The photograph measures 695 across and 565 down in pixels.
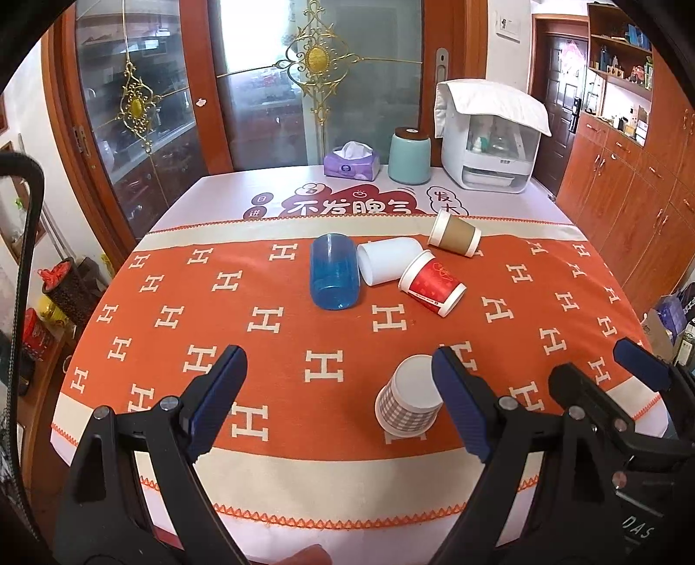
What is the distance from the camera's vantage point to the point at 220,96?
634 millimetres

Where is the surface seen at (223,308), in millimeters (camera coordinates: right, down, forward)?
(-186, 55, 392)

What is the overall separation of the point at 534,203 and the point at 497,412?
799mm

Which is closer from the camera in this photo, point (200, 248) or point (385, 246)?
point (385, 246)

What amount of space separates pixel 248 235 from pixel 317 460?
1.437 feet

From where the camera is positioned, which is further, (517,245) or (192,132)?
(192,132)

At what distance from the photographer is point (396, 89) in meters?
0.651

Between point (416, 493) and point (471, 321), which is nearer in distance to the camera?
point (416, 493)

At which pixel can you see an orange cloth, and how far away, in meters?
[282,348], 0.343 meters

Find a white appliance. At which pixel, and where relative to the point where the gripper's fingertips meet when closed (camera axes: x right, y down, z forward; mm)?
(491, 135), offset (397, -398, 422)

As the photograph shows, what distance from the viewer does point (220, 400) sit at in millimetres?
85

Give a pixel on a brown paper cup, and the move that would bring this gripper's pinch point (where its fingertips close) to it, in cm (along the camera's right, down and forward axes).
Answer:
(455, 234), offset (19.9, -10.2, 30.0)

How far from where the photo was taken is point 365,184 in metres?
0.674

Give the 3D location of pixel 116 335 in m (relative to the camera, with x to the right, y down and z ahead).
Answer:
(-0.406, 0.112, 0.345)

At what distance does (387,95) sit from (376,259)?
59.6cm

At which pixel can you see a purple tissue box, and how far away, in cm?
[354, 164], 66.3 cm

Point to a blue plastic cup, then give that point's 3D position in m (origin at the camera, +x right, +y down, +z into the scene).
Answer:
[333, 272], at (-0.010, -0.001, 0.364)

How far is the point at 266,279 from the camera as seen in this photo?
0.435 m

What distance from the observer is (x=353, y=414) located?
0.276m

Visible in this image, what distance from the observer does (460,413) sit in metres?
0.081

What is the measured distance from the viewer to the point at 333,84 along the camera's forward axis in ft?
2.096

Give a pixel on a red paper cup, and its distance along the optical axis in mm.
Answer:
(431, 283), 345 mm

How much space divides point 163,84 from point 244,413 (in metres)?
1.005
